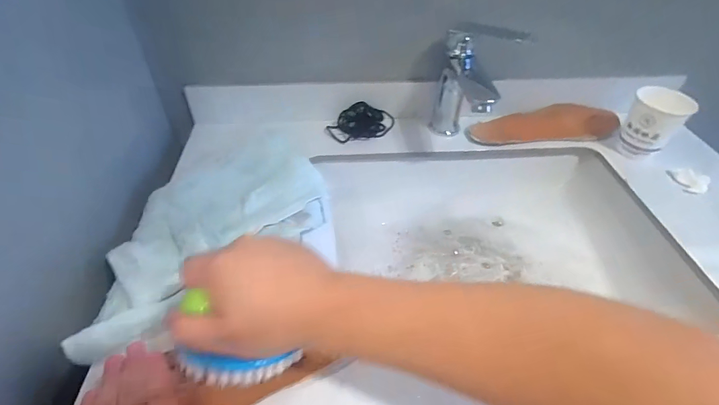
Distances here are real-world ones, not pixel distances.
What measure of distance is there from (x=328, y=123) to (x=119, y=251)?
331mm

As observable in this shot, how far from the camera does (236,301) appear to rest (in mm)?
255

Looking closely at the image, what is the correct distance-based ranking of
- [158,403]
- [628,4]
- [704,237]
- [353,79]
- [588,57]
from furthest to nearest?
[588,57]
[628,4]
[353,79]
[704,237]
[158,403]

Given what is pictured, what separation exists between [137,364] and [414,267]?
33.1 centimetres

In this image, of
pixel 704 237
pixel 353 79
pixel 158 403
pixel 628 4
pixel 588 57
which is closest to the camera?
pixel 158 403

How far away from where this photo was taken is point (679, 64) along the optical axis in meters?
0.69

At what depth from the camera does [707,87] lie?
0.68 metres

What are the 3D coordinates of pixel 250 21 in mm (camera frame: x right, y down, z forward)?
(-161, -265, 560)

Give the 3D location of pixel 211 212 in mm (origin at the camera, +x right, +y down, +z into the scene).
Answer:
(-173, 12, 444)

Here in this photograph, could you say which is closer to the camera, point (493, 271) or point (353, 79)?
point (493, 271)

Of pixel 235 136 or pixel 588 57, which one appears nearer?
pixel 235 136

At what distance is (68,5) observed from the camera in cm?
40.9

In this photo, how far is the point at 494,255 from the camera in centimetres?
54.6

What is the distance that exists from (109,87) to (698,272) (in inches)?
29.01

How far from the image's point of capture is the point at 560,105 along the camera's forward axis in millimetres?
605

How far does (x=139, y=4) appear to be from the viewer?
48.2 cm

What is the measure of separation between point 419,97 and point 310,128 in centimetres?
17.7

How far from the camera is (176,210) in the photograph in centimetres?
45.0

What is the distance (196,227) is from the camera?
42.7cm

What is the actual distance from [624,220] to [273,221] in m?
0.46

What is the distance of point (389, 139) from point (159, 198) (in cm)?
32.6

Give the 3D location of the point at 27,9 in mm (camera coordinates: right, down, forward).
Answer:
(-319, -186, 367)

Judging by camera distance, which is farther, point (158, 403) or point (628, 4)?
point (628, 4)
